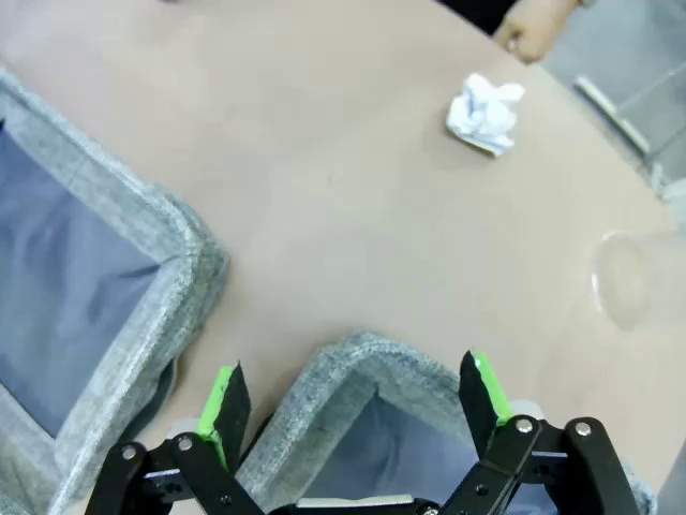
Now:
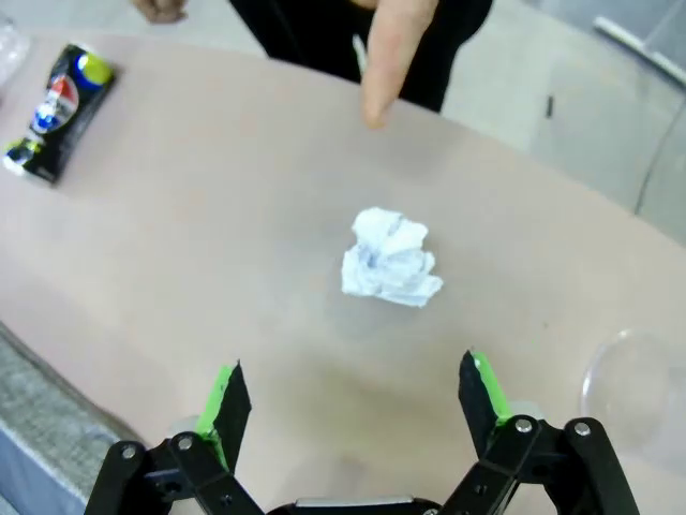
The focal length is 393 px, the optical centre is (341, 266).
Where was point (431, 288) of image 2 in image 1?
[507, 143]
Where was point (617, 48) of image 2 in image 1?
[590, 108]
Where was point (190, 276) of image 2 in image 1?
[310, 90]
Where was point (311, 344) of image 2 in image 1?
[409, 165]
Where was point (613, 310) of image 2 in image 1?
[612, 214]
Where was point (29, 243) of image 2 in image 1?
[119, 39]
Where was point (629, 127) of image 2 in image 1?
hidden
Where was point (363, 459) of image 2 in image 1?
[438, 275]
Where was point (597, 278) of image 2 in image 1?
[602, 188]
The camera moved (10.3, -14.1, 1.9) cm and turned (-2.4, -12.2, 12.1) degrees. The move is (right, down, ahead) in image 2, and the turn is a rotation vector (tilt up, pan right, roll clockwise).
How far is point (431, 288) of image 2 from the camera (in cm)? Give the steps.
In image 1: (507, 143)
Lens distortion: too large to triangulate
Depth by eye ≈ 20.9 cm
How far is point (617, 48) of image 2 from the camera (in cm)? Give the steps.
In image 1: (590, 108)
Lens distortion: too large to triangulate
Depth by eye ≈ 111.8 cm
